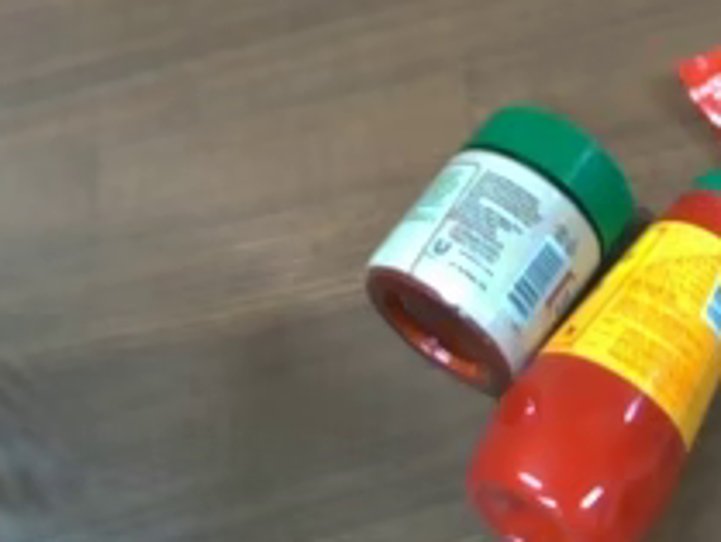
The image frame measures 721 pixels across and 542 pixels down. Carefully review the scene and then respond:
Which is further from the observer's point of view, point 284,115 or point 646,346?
point 284,115

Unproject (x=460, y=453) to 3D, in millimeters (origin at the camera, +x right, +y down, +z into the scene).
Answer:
(37, 65, 410)

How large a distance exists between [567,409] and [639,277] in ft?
0.188

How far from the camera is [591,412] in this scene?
34.9cm

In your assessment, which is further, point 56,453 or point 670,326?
point 56,453

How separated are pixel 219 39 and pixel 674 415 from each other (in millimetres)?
271

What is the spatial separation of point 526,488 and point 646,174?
16.8cm

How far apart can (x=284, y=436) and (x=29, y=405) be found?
0.099 metres

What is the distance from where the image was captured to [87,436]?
1.406 ft

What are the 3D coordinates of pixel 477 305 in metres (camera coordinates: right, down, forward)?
(0.039, 0.011, 0.367)

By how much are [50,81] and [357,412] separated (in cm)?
21.5

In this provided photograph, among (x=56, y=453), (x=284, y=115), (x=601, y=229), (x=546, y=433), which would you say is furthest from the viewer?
(x=284, y=115)

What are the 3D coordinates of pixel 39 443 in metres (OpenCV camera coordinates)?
(-0.119, 0.063, 0.429)

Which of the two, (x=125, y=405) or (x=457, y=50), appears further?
(x=457, y=50)

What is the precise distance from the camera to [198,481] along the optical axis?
41.6 cm

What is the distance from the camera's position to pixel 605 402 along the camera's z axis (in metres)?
0.350

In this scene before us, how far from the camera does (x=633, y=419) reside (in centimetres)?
34.8

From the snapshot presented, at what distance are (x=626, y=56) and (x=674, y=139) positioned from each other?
0.155 feet

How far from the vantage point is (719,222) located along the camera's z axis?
0.392m

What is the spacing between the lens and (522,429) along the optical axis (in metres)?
0.352

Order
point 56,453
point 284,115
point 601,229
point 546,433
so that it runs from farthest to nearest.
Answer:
1. point 284,115
2. point 56,453
3. point 601,229
4. point 546,433

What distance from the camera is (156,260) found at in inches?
18.10

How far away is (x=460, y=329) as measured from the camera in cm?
37.8
